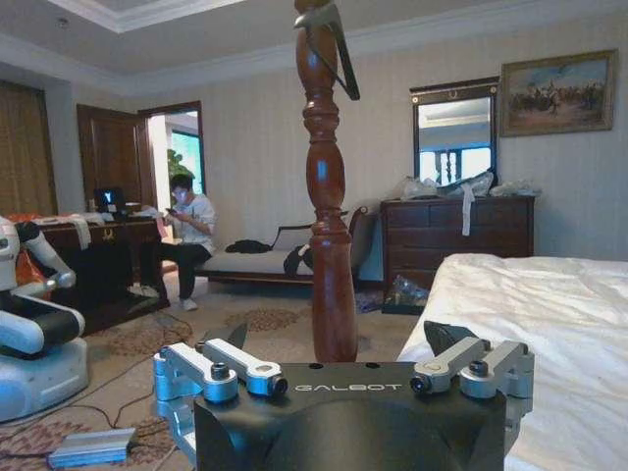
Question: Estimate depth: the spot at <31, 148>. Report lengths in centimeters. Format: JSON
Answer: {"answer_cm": 435.3}

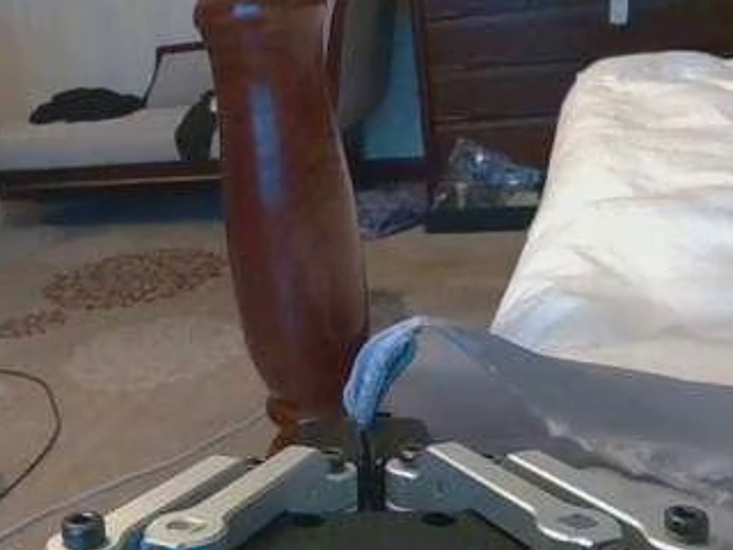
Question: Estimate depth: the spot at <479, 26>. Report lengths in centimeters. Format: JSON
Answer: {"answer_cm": 302.5}

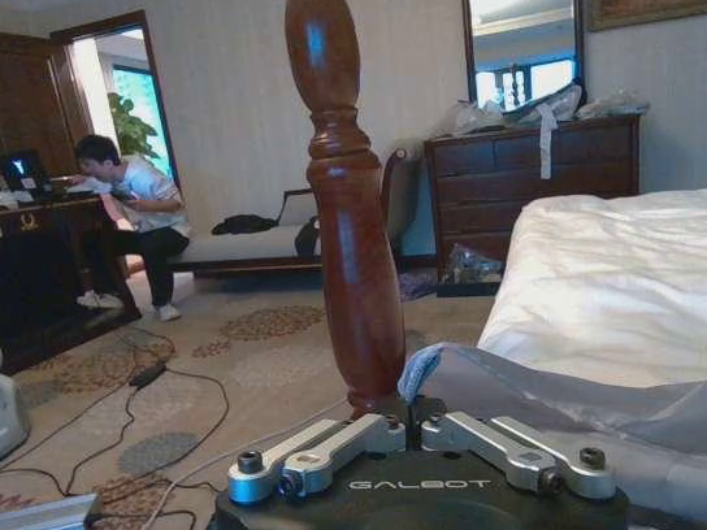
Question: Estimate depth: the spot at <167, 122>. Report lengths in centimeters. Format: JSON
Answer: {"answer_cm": 418.7}

